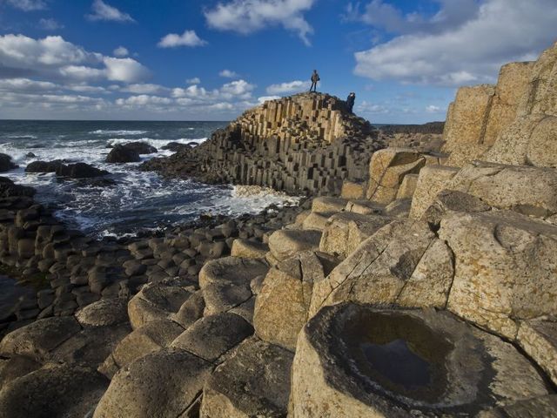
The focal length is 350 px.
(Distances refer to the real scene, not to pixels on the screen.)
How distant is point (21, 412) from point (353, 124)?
2539cm

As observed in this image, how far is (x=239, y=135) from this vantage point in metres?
27.8

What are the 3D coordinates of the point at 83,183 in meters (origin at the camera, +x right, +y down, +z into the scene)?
(-12.17, -1.61, 21.59)

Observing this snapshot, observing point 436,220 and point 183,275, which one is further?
point 183,275

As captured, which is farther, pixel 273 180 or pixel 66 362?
pixel 273 180

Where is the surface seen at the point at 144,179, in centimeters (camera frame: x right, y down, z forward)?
(-912, -199, 2356)

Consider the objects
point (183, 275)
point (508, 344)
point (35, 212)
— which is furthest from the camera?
point (35, 212)

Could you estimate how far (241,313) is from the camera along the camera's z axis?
4.75 meters

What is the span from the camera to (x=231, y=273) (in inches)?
248

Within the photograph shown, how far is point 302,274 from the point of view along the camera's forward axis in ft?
12.4

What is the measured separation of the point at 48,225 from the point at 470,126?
43.1ft

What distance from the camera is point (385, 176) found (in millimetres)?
7477

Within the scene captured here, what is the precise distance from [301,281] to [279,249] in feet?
8.17

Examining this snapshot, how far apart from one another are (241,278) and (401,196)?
3.55 m

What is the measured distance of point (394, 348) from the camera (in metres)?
2.58

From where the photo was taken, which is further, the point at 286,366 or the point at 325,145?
the point at 325,145

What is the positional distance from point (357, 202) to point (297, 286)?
378 cm

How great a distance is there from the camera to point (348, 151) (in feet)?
63.2

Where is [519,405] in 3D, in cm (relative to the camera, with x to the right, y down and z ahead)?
(136, 111, 195)

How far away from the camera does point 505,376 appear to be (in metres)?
2.21

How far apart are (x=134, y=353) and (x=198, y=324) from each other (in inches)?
52.8

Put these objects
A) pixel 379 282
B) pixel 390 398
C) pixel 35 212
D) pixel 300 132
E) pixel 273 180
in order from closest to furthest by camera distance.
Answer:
pixel 390 398 < pixel 379 282 < pixel 35 212 < pixel 273 180 < pixel 300 132

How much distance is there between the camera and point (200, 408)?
123 inches
